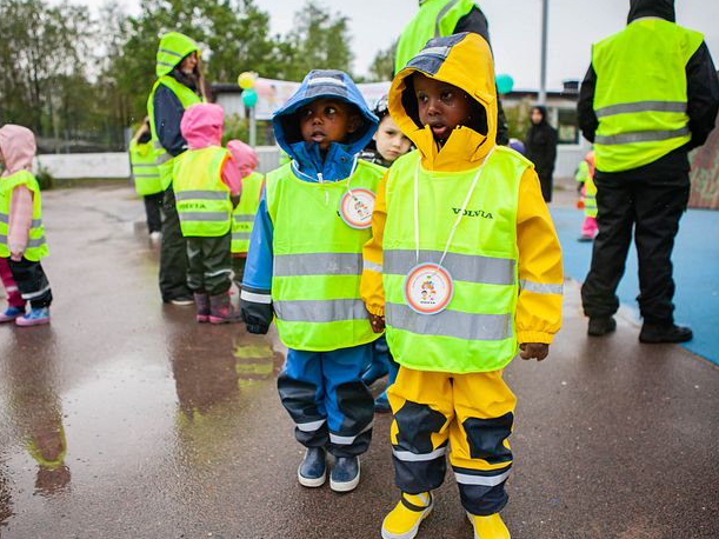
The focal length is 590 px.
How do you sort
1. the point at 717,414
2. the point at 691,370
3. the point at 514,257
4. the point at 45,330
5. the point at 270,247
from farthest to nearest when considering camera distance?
the point at 45,330 > the point at 691,370 > the point at 717,414 > the point at 270,247 > the point at 514,257

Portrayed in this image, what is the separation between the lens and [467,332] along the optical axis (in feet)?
7.00

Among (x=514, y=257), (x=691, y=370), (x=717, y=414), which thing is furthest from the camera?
(x=691, y=370)

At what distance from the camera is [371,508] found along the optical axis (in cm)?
255

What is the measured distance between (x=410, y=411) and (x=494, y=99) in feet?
4.03

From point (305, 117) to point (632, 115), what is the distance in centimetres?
262

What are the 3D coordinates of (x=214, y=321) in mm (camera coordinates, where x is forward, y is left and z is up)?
(5173, 1271, -460)

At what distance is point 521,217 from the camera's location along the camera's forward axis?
2162 mm

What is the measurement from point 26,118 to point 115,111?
667 centimetres

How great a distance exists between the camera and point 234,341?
185 inches

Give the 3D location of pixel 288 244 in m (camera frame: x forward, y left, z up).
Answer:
(2.57, 0.31, 0.11)

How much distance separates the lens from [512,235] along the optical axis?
2.17 metres

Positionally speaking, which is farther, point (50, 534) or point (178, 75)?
point (178, 75)

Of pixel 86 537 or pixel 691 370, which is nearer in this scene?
pixel 86 537

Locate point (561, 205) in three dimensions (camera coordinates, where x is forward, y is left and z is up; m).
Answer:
(14.26, -4.80, 1.52)

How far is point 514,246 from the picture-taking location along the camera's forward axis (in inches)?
86.0

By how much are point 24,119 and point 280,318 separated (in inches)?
1178

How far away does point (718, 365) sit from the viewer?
4.01m

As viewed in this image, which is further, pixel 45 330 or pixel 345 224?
pixel 45 330

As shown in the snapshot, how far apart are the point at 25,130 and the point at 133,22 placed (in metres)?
35.5

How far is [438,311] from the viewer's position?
216 cm

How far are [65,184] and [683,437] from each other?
24173 millimetres

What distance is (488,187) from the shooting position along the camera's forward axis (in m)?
2.17
